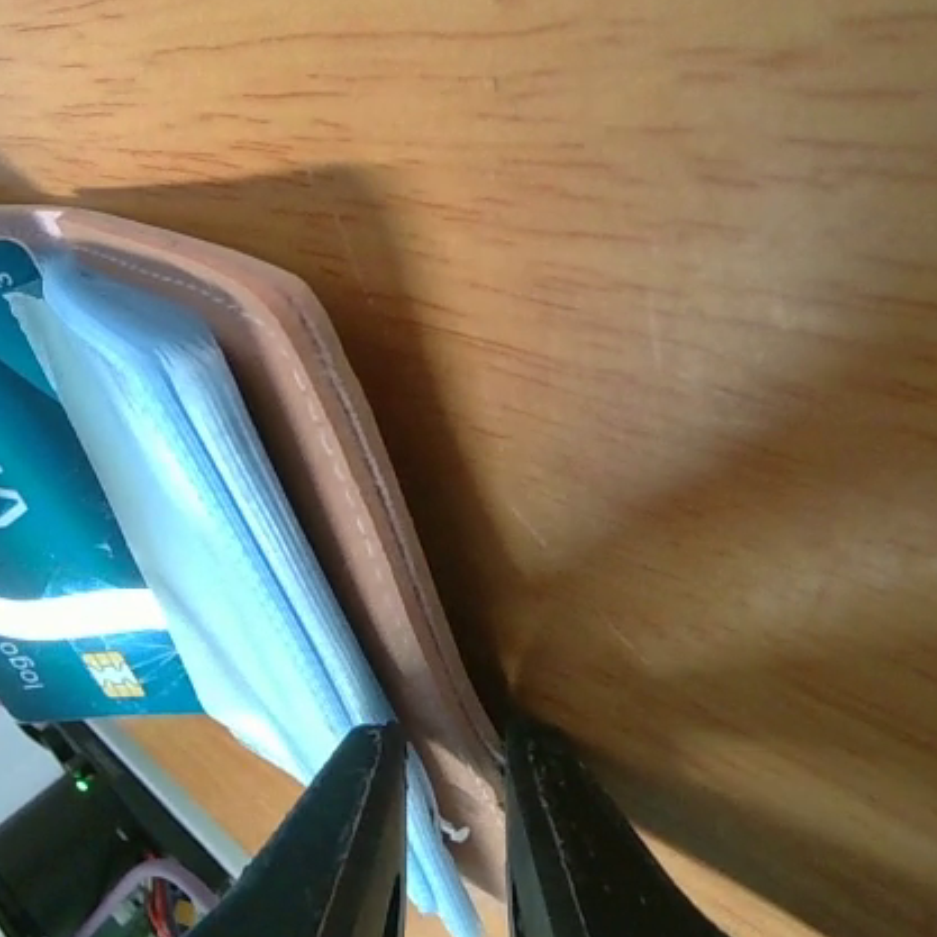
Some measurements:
Q: If you covered the right half of this photo with your hand, would most of the card holder at <270, 326> still be visible?
A: yes
Q: Should a person facing the camera turn right to look at the card holder at <270, 326>?
A: yes
